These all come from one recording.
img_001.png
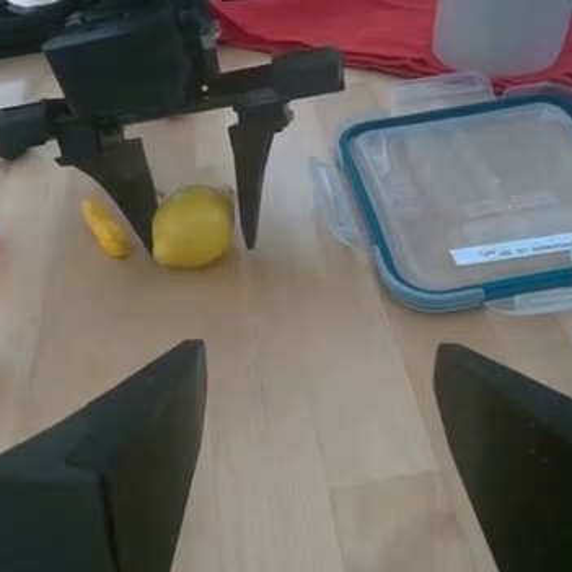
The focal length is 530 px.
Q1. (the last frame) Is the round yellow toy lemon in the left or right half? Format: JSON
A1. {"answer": "left"}

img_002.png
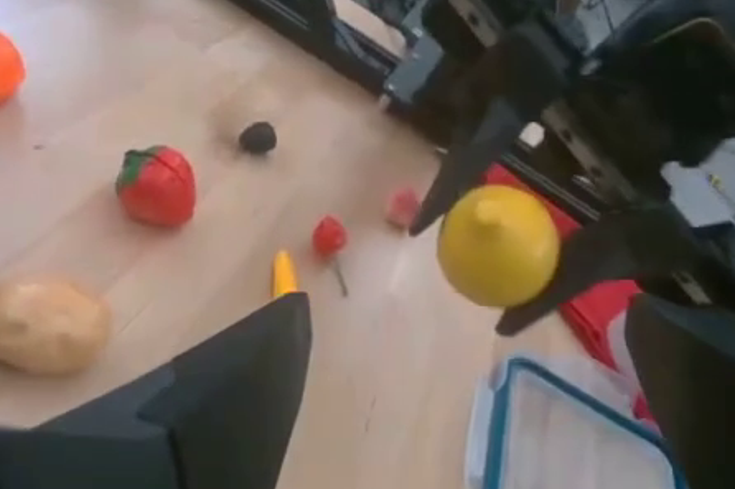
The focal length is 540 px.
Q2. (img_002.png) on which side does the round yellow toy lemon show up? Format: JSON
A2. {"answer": "right"}

